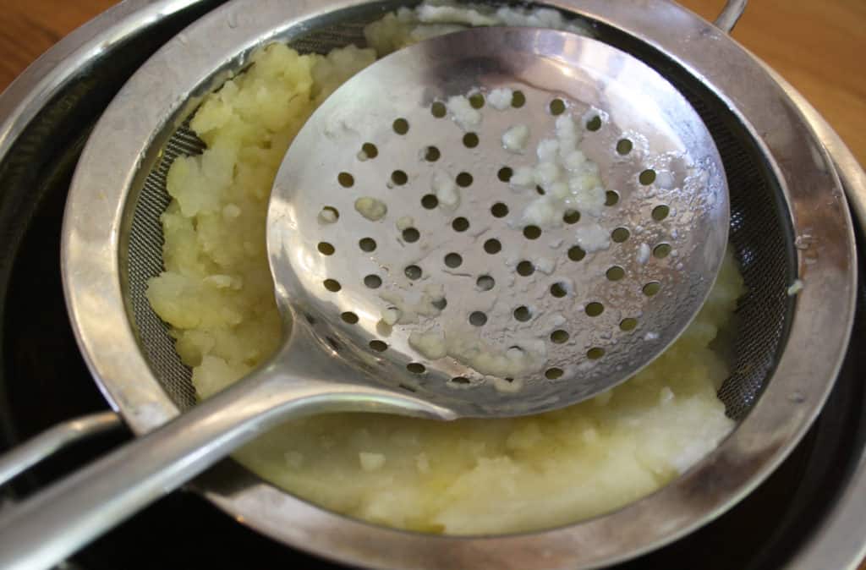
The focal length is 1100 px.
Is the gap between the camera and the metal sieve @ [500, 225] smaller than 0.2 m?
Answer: no
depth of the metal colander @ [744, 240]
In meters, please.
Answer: 0.288
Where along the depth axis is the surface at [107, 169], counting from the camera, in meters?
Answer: 0.263
